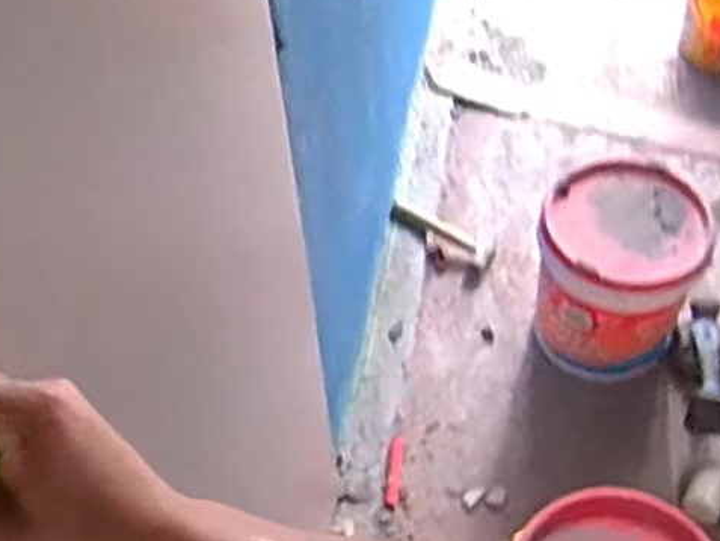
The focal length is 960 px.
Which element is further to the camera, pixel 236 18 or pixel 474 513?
pixel 474 513

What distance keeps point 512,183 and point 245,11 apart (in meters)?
1.410

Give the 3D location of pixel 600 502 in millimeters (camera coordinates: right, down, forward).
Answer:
(349, 336, 1366)

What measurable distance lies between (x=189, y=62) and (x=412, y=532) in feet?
3.603

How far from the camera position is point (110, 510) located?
0.373m

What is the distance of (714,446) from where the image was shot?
1.768 meters

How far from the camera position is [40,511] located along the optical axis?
357 millimetres

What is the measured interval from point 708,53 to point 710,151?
0.851 feet

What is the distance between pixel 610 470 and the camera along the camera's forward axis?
1.786 metres

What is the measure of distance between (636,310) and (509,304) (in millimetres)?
341

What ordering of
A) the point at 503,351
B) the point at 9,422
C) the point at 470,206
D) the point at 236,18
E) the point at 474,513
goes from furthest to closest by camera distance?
1. the point at 470,206
2. the point at 503,351
3. the point at 474,513
4. the point at 236,18
5. the point at 9,422

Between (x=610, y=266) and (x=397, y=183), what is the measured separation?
639 millimetres

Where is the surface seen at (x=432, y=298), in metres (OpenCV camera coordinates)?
(0.152, 0.059, 1.990)

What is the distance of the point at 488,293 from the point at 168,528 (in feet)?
5.439

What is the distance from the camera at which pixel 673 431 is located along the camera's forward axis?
1.785 meters

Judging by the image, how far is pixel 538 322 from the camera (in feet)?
6.248

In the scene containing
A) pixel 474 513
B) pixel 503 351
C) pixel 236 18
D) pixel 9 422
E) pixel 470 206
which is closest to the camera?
pixel 9 422

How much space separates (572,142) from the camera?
2.251 metres

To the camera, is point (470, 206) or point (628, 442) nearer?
point (628, 442)

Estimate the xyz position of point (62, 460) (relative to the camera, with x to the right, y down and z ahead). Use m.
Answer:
(-0.113, 0.072, 0.365)

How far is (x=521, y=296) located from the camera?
1987 mm

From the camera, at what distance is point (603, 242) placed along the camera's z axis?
5.489ft
